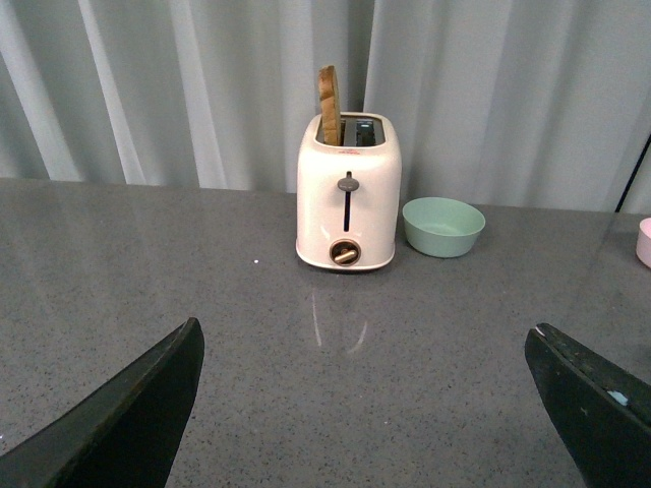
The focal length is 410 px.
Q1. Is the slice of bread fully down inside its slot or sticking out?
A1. The bread is sticking up well out of the slot.

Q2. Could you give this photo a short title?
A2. Toaster on a Grey Table

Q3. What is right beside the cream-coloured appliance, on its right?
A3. A pale green bowl

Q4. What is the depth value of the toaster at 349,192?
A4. 466 mm

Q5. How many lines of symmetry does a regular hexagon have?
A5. A regular hexagon has six lines of symmetry.

